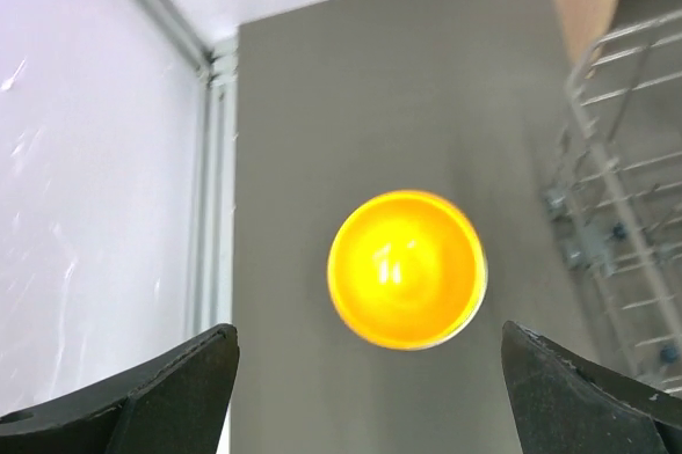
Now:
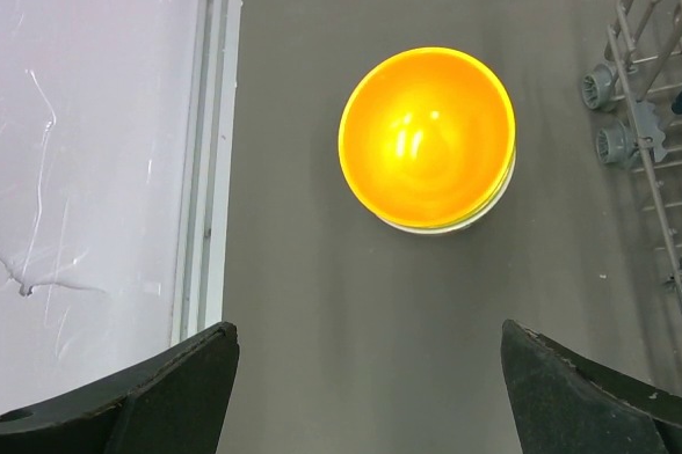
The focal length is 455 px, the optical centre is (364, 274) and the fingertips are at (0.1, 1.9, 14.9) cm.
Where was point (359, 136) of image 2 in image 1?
[347, 267]
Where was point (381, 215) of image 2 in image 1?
[370, 338]
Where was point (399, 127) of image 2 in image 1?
[381, 257]
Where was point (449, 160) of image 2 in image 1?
[427, 282]
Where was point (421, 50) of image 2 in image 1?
[396, 195]
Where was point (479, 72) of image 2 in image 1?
[445, 213]
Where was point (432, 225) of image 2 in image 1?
[416, 345]
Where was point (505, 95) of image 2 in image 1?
[469, 232]
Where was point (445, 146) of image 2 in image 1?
[423, 271]
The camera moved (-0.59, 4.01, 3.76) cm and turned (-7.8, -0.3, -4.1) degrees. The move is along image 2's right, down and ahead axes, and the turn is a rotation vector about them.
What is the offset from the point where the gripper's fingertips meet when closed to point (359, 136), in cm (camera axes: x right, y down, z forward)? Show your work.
Same point in image 1: (347, 267)
Lens distortion: small
Corrected for the turn = (347, 267) rotated by (7.8, 0.3, 4.1) degrees = (352, 203)
Disparity in y = 203 − 136 = 67 px
Pixels from centre = 203 − 274 = -71 px
Depth = (focal length × move down − pixels from centre × move ahead) / disparity = (455 × 4.01 − (-71) × 3.76) / 67 = (1824.55 − (-266.96)) / 67 = 2091.51 / 67 = 31.2 cm
Right of the camera = (x − centre x) × depth / focal length = (359 − 364) × 31.2 / 455 = -0.3 cm
Down from the camera = (y − centre y) × depth / focal length = (136 − 274) × 31.2 / 455 = -9.5 cm
From the fingertips = (right, down, depth) − fingertips = (-0.3, -9.5, 31.2) − (0.1, 1.9, 14.9) = (-0.4, -11.4, 16.3) cm
Between the fingers? no
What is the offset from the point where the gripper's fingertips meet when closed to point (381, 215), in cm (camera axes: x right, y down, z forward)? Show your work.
Same point in image 1: (370, 338)
Lens distortion: small
Corrected for the turn = (370, 338) rotated by (7.8, 0.3, 4.1) degrees = (370, 276)
Disparity in y = 276 − 215 = 61 px
Pixels from centre = 276 − 274 = 2 px
Depth = (focal length × move down − pixels from centre × move ahead) / disparity = (455 × 4.01 − 2 × 3.76) / 61 = (1824.55 − 7.52) / 61 = 1817.03 / 61 = 29.8 cm
Right of the camera = (x − centre x) × depth / focal length = (381 − 364) × 29.8 / 455 = 1.1 cm
Down from the camera = (y − centre y) × depth / focal length = (215 − 274) × 29.8 / 455 = -3.9 cm
From the fingertips = (right, down, depth) − fingertips = (1.1, -3.9, 29.8) − (0.1, 1.9, 14.9) = (1.0, -5.8, 14.9) cm
Between the fingers? no
